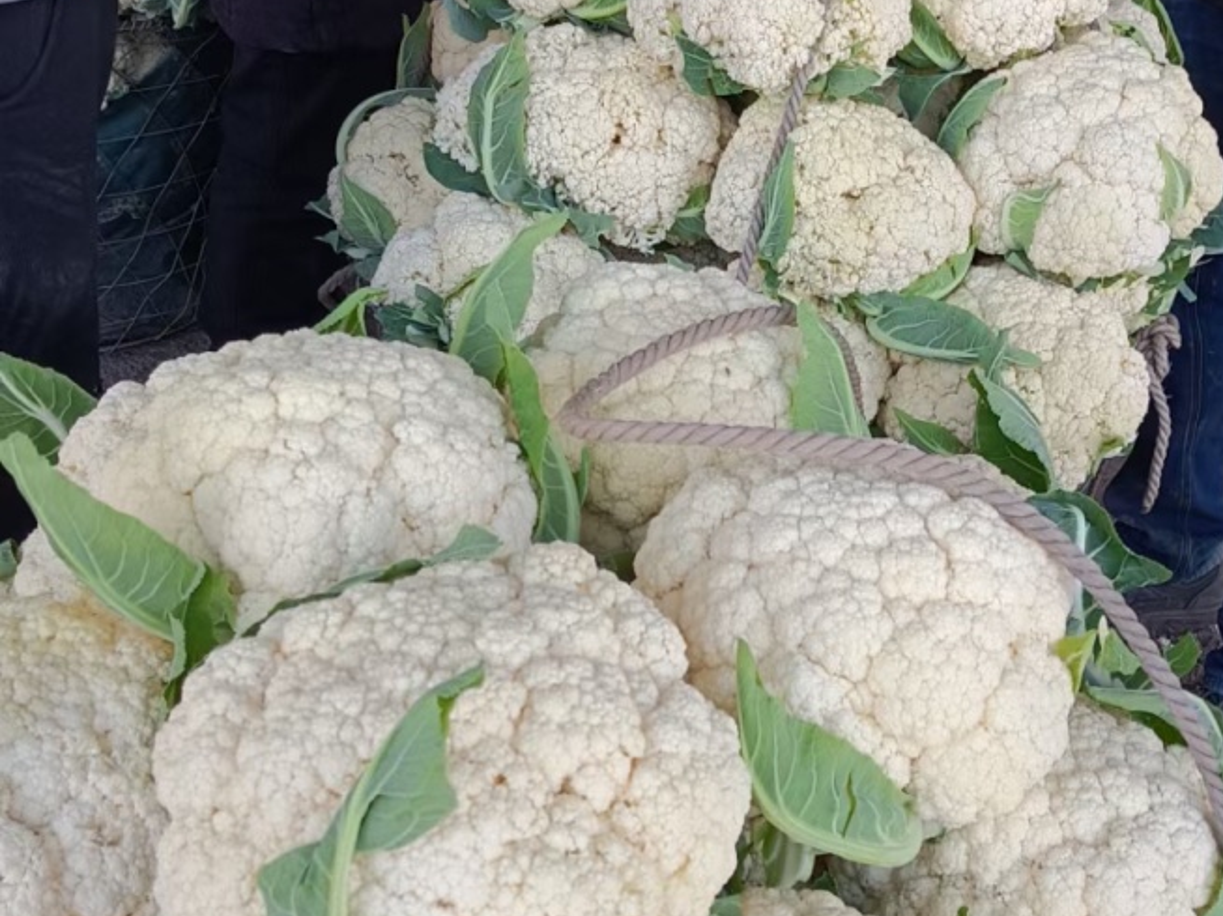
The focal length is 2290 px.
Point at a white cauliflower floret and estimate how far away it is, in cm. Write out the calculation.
Position in the image: (524, 786)
Edges: (158, 780), (743, 817)
Apparent size = sqrt((743 - 158)^2 + (817 - 780)^2) = 586 px
Real size: about 23.7 cm
Distance from the camera = focal length * real size / apparent size = 2290 * 23.7 / 586 = 92.6 cm
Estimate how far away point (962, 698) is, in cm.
101.5
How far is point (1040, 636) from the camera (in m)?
1.055
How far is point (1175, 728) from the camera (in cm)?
111.7
